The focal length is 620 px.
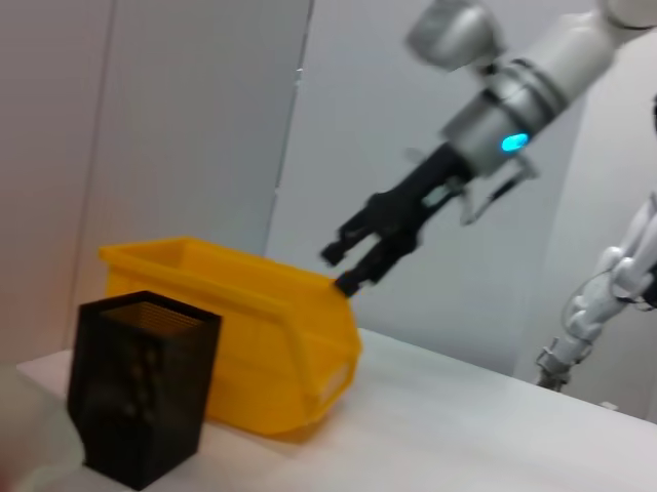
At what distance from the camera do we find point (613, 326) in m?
2.420

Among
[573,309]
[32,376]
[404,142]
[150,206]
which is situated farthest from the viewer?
[573,309]

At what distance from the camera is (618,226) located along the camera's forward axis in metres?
2.390

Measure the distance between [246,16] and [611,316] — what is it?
58.51 inches

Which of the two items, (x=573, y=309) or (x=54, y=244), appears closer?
(x=54, y=244)

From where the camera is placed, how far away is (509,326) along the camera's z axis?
879 millimetres

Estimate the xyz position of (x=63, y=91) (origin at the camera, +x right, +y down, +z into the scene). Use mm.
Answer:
(-216, -132, 528)

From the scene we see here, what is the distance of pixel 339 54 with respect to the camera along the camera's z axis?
2.983 ft

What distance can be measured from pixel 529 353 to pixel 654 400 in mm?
548

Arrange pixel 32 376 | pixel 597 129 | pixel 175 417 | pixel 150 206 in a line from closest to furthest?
pixel 175 417
pixel 32 376
pixel 150 206
pixel 597 129

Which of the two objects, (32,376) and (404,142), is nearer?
(32,376)

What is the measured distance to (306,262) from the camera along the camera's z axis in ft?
3.133

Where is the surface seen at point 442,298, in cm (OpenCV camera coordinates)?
(17.4, 7.2, 90.0)

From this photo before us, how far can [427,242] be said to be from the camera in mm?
898

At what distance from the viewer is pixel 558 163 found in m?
0.842

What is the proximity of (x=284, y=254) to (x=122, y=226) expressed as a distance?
355 millimetres

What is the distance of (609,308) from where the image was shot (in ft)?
5.938

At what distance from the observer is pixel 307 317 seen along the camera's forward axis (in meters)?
0.620

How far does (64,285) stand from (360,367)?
343 millimetres

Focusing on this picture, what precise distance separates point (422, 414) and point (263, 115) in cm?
45.3

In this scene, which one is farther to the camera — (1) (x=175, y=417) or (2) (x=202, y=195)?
(2) (x=202, y=195)

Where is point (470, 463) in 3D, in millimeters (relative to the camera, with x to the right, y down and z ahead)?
(132, 191, 559)

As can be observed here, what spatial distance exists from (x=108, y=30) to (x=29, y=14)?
87 millimetres
